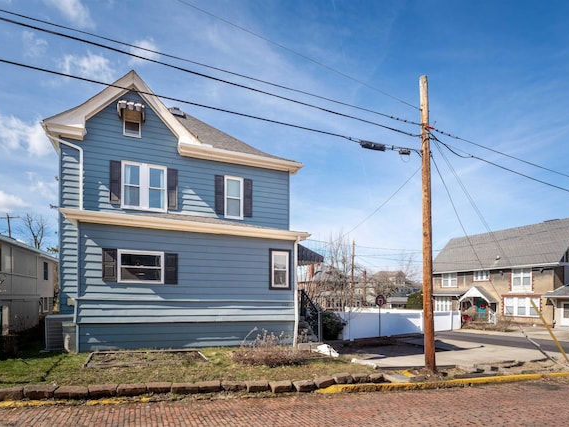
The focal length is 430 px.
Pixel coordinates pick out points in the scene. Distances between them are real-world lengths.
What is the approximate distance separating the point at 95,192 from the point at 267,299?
21.8ft

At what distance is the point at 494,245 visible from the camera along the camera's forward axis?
41.1 m

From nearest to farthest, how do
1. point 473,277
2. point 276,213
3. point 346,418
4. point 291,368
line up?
point 346,418, point 291,368, point 276,213, point 473,277

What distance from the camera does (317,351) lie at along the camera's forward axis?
1409 cm

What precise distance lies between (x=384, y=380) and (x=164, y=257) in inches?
299

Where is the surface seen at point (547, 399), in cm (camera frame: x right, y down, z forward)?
(579, 410, 928)

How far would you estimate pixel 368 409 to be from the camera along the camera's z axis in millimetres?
8106

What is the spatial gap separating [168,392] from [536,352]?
15215 millimetres

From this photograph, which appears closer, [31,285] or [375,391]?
[375,391]

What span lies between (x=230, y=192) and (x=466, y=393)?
9765mm

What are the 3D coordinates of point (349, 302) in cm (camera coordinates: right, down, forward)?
(389, 533, 2547)

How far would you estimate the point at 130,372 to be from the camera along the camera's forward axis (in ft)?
32.1

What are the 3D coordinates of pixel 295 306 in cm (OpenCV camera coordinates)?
(39, 331, 1518)

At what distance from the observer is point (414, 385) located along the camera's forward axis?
10089mm

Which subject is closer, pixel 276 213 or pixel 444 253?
pixel 276 213

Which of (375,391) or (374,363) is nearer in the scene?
(375,391)

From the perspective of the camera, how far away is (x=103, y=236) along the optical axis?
42.5ft

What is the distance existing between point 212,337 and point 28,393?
6741 millimetres

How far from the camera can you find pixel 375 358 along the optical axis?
13796 millimetres

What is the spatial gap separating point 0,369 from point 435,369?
1053 cm

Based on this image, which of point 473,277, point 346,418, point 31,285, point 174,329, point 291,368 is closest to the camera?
point 346,418

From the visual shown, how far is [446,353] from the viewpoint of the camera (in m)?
16.0

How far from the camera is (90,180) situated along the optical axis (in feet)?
44.5
